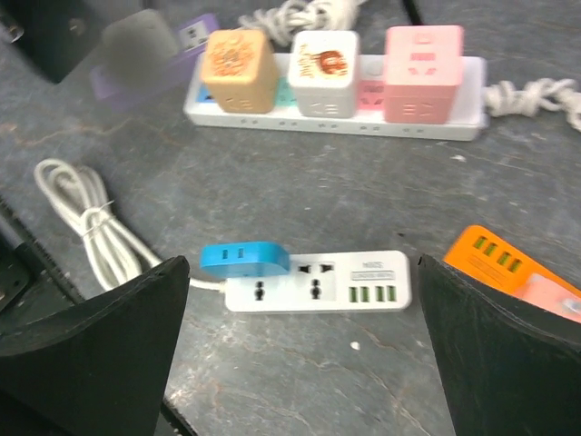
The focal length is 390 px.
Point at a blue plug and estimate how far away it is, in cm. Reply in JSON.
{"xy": [239, 259], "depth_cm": 29.0}
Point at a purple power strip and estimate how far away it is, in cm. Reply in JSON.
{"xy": [122, 97], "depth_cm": 45.6}
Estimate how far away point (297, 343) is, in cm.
35.2
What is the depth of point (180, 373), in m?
0.36
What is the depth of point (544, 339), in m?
0.07
